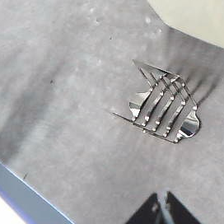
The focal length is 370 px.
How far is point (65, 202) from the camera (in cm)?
50.6
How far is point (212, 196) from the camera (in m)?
0.41
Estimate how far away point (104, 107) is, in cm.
53.3
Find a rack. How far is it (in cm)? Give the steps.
Location: (163, 103)
Edge pixels: (150, 134), (176, 74)
Span in pixels = sqrt((176 - 150)**2 + (134 - 74)**2) = 65 px
True span ~ 8.4 cm
Distance = focal length * true span / span in pixels = 370 * 8.4 / 65 = 47.8 cm
